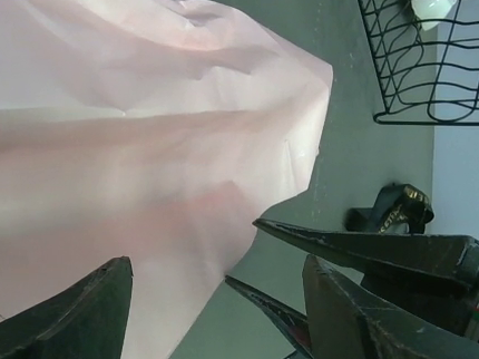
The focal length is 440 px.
Let me know the depth of the paper located at (5, 115). A rough figure will do.
21 centimetres.
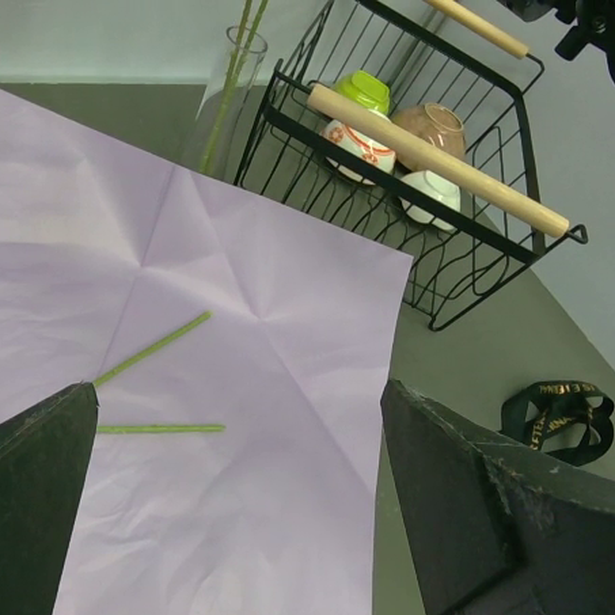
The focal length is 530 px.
Let me know the depth of the vase located at (207, 145). A rough figure will do.
48 centimetres.
